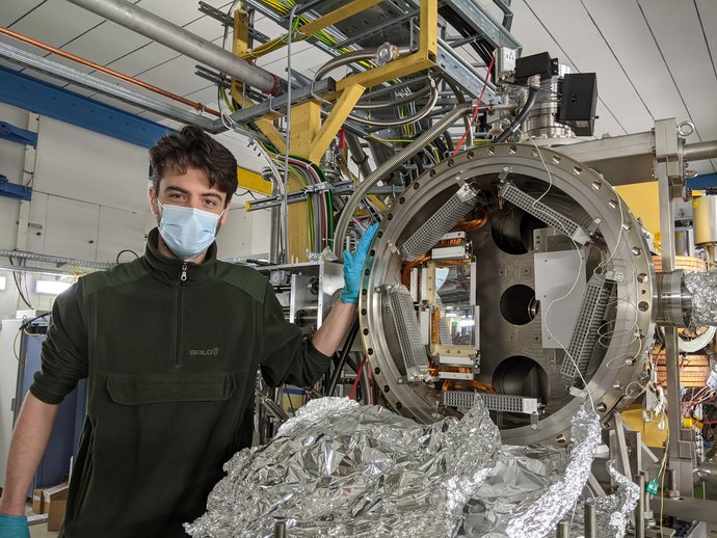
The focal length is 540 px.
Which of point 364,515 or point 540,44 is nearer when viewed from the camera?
point 364,515

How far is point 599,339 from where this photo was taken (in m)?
1.12

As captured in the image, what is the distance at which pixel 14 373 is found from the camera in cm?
371

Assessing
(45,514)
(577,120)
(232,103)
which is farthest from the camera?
(45,514)

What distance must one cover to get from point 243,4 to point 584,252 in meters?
1.49

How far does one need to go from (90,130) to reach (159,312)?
4.11 metres

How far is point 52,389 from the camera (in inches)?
49.8

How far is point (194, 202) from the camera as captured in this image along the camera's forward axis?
1.31 metres

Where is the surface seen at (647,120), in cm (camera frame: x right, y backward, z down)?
(249, -466, -127)

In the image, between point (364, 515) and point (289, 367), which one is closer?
point (364, 515)

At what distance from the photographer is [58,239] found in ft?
15.0

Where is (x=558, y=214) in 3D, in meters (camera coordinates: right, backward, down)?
(0.44, -1.19, -0.12)

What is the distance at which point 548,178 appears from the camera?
1.16 metres

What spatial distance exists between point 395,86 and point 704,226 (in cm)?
115

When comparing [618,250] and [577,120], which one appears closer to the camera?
[618,250]

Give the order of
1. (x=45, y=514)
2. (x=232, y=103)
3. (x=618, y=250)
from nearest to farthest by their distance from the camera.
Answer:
1. (x=618, y=250)
2. (x=232, y=103)
3. (x=45, y=514)

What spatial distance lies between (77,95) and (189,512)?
14.4ft

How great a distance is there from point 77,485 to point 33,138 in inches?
155

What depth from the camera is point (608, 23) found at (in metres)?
3.30

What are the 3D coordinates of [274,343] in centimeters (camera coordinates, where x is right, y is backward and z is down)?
(-22, -140, 19)

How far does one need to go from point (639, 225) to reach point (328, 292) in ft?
2.49

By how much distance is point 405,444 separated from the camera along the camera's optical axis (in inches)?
38.1

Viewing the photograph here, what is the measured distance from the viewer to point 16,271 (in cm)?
444
